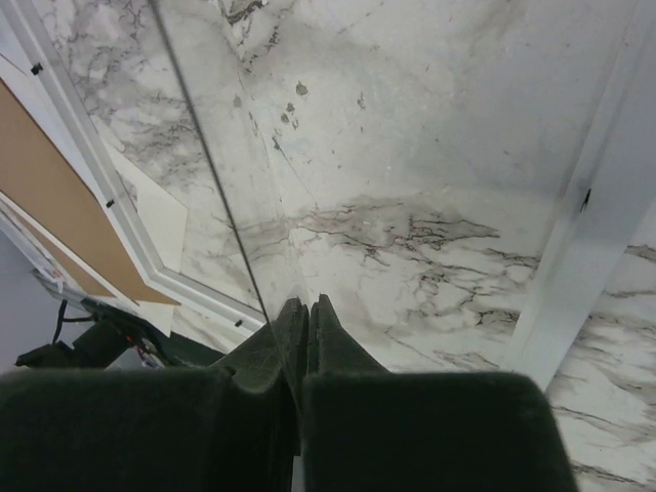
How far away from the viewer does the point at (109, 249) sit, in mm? 433 millimeters or so.
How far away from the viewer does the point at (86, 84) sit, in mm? 256 millimeters or so.
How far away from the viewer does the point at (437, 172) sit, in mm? 161 millimeters or so.
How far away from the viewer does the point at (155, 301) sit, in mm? 464 millimeters or so.
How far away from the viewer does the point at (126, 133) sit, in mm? 267 millimeters or so.
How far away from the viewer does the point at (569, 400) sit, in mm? 202 millimeters or so.
